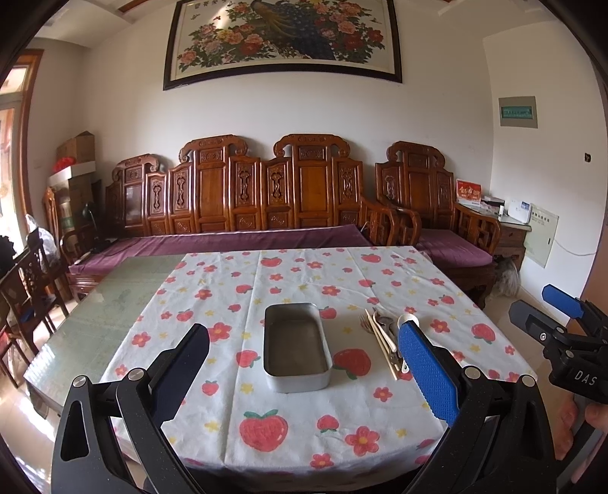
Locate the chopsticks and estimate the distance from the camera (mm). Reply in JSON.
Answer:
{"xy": [380, 343], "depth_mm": 474}

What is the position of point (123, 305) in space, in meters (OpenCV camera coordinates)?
(-0.577, 0.150, 0.573)

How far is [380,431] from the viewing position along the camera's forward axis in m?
0.29

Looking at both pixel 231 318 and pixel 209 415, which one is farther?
pixel 231 318

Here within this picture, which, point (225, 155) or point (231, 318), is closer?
point (231, 318)

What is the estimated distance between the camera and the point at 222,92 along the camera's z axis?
4.180 ft

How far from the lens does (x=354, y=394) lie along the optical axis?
0.37 metres

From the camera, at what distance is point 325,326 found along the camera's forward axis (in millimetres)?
541

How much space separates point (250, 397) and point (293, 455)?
5.36 inches

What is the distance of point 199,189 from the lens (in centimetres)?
147.4

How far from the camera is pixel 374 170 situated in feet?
5.12

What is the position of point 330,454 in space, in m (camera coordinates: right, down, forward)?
(0.040, 0.296, 0.259)

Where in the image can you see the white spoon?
(402, 321)

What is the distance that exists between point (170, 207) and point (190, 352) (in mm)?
1719

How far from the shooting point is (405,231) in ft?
3.85

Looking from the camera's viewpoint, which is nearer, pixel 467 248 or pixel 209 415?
pixel 209 415

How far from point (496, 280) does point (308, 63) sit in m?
2.15

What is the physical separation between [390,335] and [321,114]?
4.865 ft

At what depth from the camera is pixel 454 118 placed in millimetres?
1385
